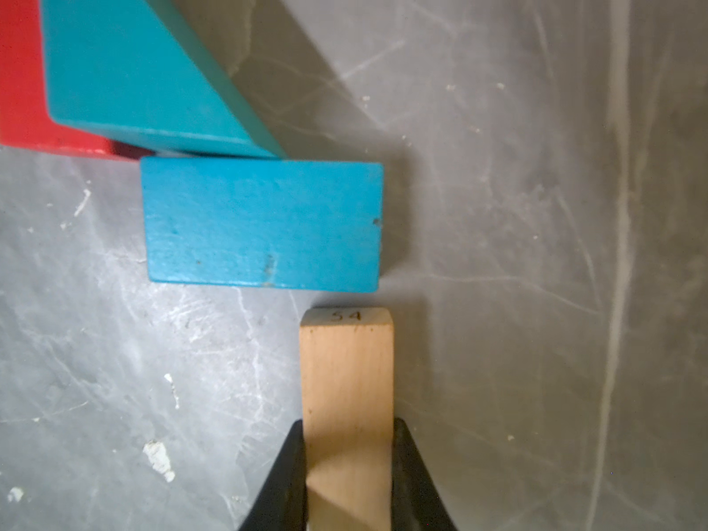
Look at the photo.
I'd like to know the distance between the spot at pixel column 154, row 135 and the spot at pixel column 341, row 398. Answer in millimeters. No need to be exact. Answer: They're about 71mm apart.
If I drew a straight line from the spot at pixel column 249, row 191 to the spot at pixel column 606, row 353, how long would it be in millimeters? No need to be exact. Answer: I get 111mm.
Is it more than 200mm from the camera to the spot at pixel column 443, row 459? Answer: no
